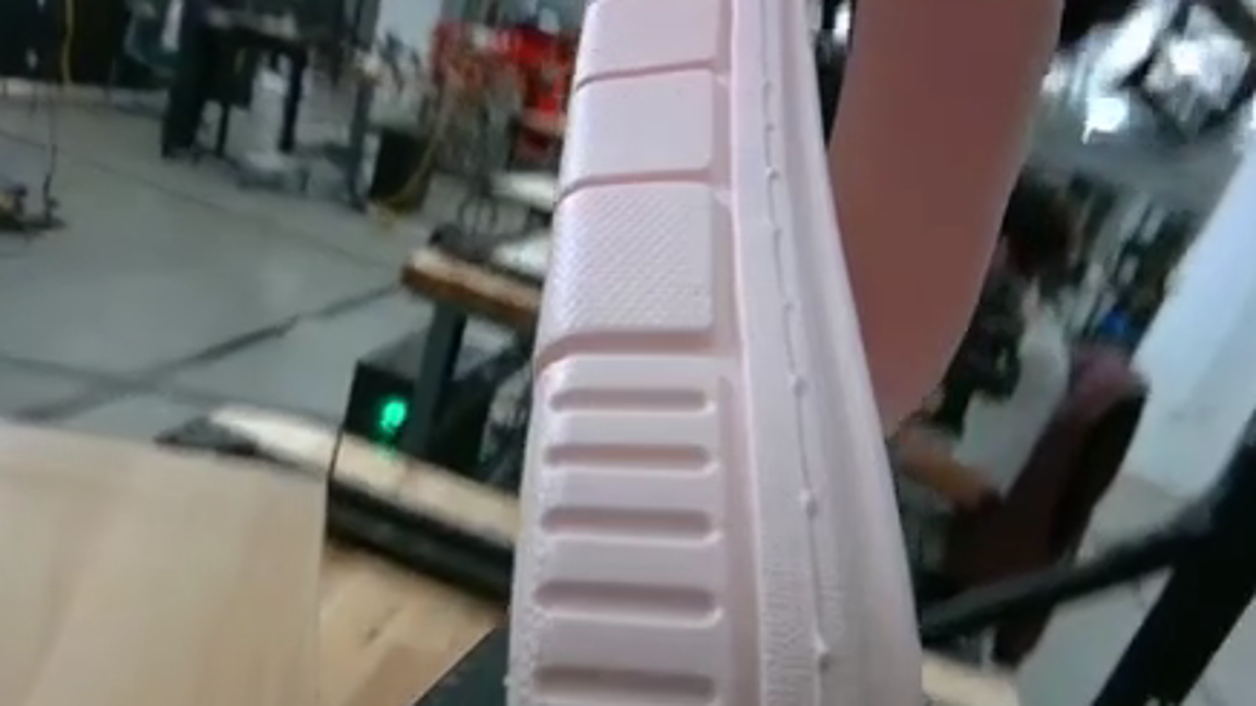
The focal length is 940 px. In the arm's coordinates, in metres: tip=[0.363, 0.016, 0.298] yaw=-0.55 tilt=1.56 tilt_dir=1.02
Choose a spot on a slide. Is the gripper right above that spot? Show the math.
Slide: at (684, 508)
Where the gripper would land: below the picture
Offset right in the picture ≈ -0.010 m
Offset up in the picture ≈ -0.035 m (measured parallel to the ground, though from here the point appears above the landing spot)
Picture right, in the arm's axes = (cos(yaw), sin(yaw)) = (cos(-0.55), sin(-0.55)) = (0.853, -0.523)
Picture up, in the arm's axes = (-sin(yaw), cos(yaw)) = (0.523, 0.853)
Move = offset right × picture right + offset up × picture up = -0.010 × (0.853, -0.523) + (-0.035) × (0.523, 0.853) = (-0.027, -0.025) m
Target = tip + move = (0.363, 0.016) + (-0.027, -0.025) = (0.336, -0.009) m
Length of the move = √((-0.027)² + (-0.025)²) = 0.037 m
Lined up (within 0.02 m)? 0.037 ≥ 0.02, so no
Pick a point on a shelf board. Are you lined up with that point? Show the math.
Shelf board: at (36, 609)
Where the gripper would land: below the picture
Offset right in the picture ≈ -0.165 m
Offset up in the picture ≈ 0.204 m
Picture right, in the arm's axes = (cos(yaw), sin(yaw)) = (cos(-0.55), sin(-0.55)) = (0.853, -0.523)
Picture up, in the arm's axes = (-sin(yaw), cos(yaw)) = (0.523, 0.853)
Move = offset right × picture right + offset up × picture up = -0.165 × (0.853, -0.523) + 0.204 × (0.523, 0.853) = (-0.034, 0.260) m
Target = tip + move = (0.363, 0.016) + (-0.034, 0.260) = (0.329, 0.276) m
Length of the move = √((-0.034)² + 0.260²) = 0.262 m
Lined up (within 0.02 m)? 0.262 ≥ 0.02, so no
